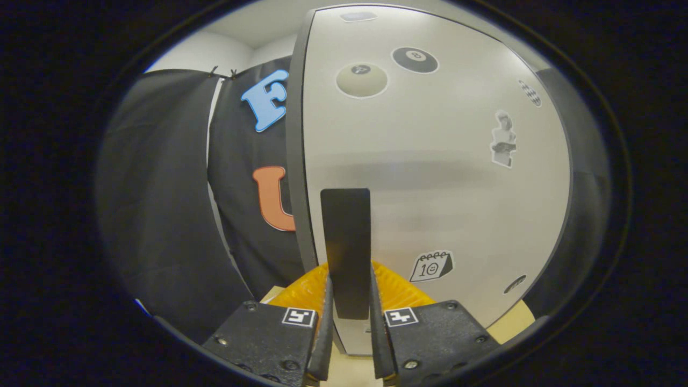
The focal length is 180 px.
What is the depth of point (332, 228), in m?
0.107
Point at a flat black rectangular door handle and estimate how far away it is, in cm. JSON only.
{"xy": [346, 252], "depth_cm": 11.0}
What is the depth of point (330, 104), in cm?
11.9
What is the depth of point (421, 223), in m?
0.127
